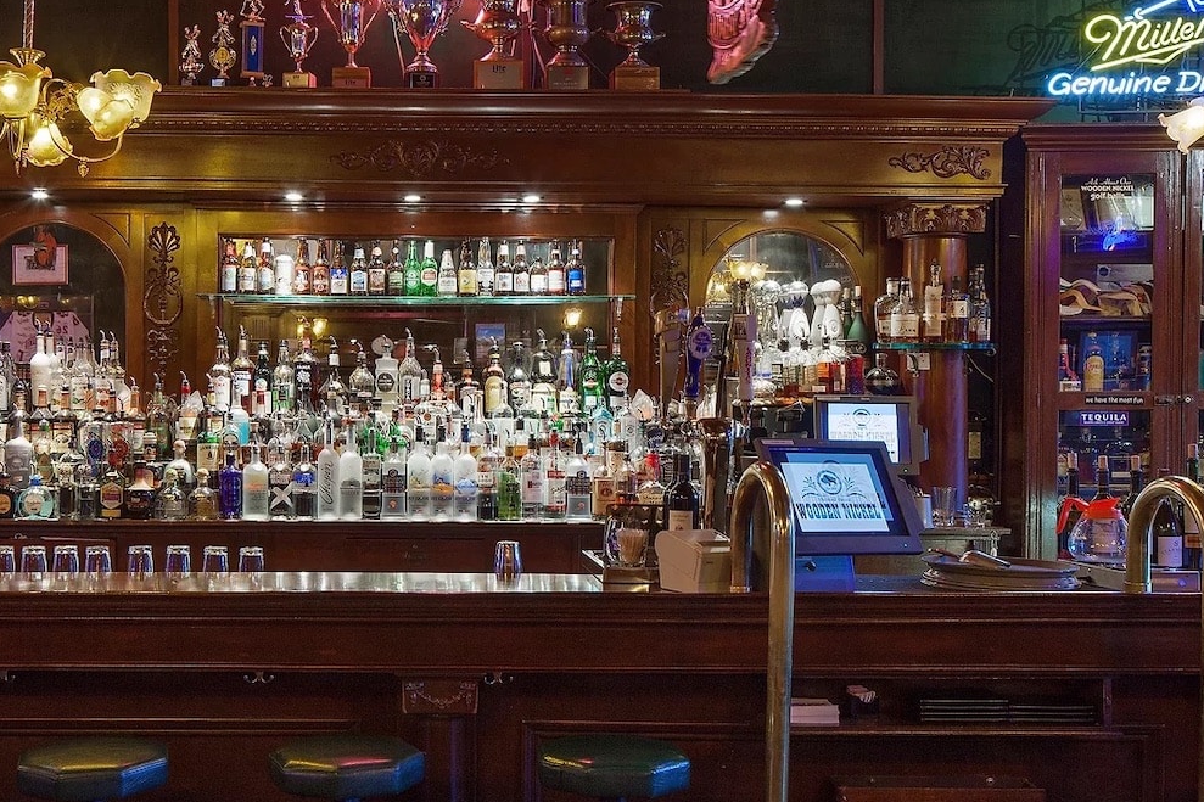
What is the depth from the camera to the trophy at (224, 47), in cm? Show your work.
Edges: (228, 11), (216, 86)
Actual size across the line of sight ≈ 34.0 cm
Apparent size = √((228 - 216)² + (86 - 11)²) = 76 px
Focal length ≈ 1390 px
Distance from the camera = focal length · actual size / apparent size = 1390 · 34.0 / 76 = 621.8 cm
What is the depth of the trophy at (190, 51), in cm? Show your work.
Edges: (188, 25), (191, 86)
Actual size across the line of sight ≈ 27.1 cm
Apparent size = √((191 - 188)² + (86 - 25)²) = 61 px
Distance from the camera = focal length · actual size / apparent size = 1390 · 27.1 / 61 = 617.5 cm
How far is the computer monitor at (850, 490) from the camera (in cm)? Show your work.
Edges: (759, 443), (921, 551)
Actual size across the line of sight ≈ 45.4 cm
Apparent size = √((921 - 759)² + (551 - 443)²) = 195 px
Distance from the camera = focal length · actual size / apparent size = 1390 · 45.4 / 195 = 323.6 cm
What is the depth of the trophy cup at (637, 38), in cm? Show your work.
Edges: (634, 0), (634, 91)
Actual size across the line of sight ≈ 38.8 cm
Apparent size = 91 - 0 = 91 px
Distance from the camera = focal length · actual size / apparent size = 1390 · 38.8 / 91 = 592.7 cm
